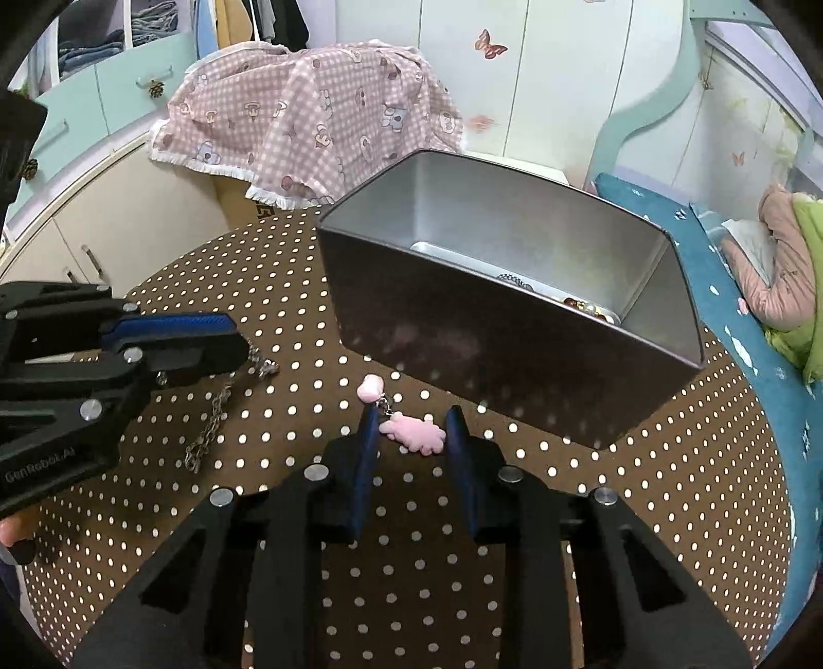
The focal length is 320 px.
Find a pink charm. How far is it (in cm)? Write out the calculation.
Location: (418, 435)
Endpoints: (407, 448), (417, 418)
Apparent size = √((417 - 407)² + (448 - 418)²) = 32 px
Actual size ≈ 1.2 cm
Depth = focal length · actual size / apparent size = 320 · 1.2 / 32 = 12.0 cm
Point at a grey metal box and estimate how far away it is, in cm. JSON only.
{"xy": [487, 345], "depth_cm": 10.5}
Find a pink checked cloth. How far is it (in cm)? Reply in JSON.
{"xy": [307, 124], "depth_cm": 52.2}
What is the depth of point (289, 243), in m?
0.209
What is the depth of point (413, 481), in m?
0.114
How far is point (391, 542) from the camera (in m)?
0.099
